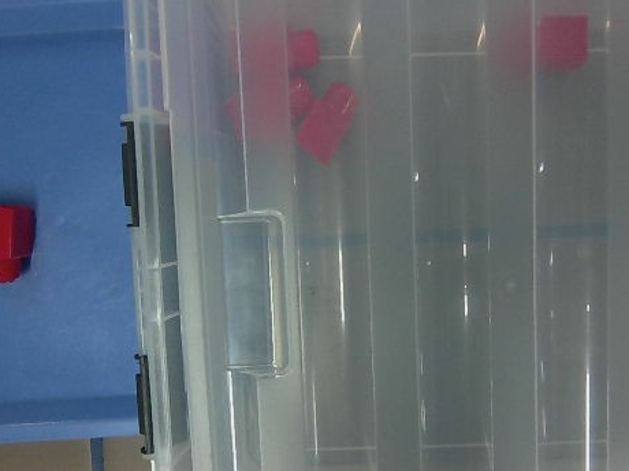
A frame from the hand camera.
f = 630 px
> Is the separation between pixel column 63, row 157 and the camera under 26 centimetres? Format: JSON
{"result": false}
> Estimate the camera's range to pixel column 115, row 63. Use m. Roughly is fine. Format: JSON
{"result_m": 0.49}
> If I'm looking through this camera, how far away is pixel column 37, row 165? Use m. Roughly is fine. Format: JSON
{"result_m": 0.50}
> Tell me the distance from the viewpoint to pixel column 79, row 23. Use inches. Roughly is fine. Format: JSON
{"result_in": 19}
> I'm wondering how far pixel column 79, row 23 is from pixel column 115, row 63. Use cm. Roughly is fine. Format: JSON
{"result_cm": 4}
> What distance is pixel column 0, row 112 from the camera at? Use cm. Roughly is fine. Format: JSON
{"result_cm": 49}
